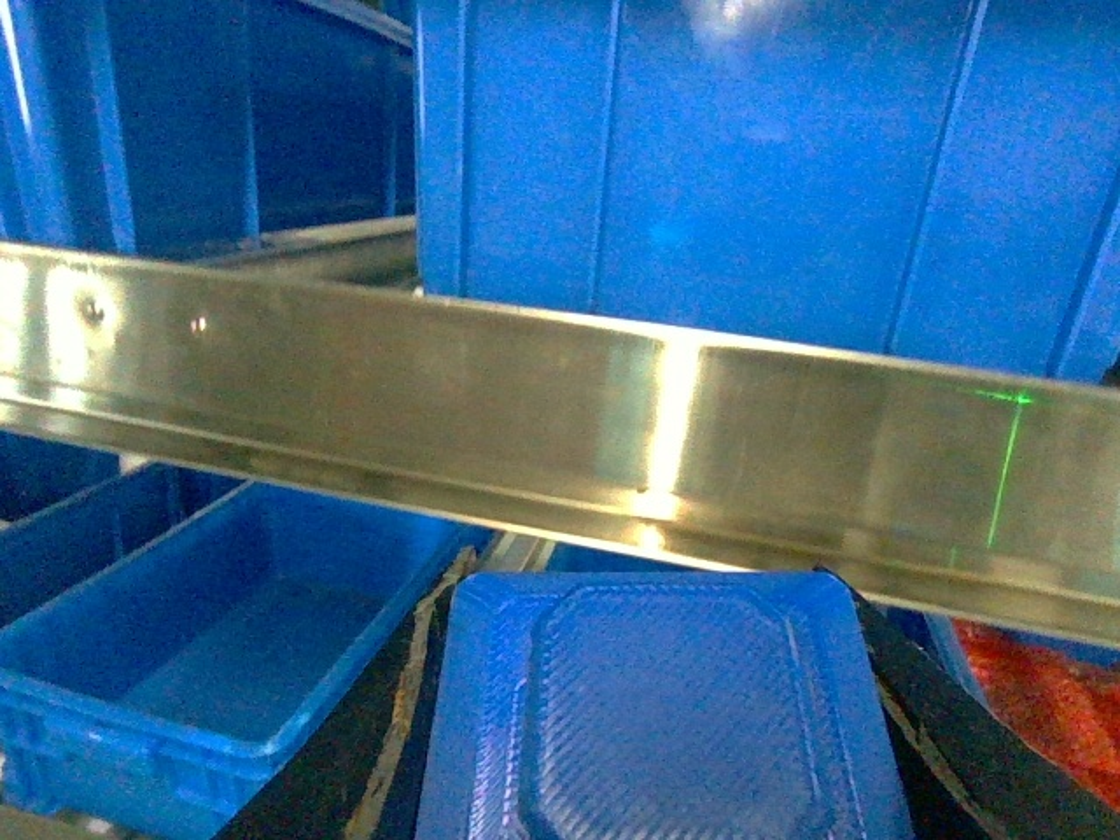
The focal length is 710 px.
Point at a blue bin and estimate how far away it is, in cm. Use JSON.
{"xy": [123, 515], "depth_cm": 88.7}
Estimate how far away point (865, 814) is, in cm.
6.8
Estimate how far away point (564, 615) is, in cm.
7.3
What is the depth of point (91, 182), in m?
0.34
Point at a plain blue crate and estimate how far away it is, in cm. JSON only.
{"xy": [616, 704], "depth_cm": 6.7}
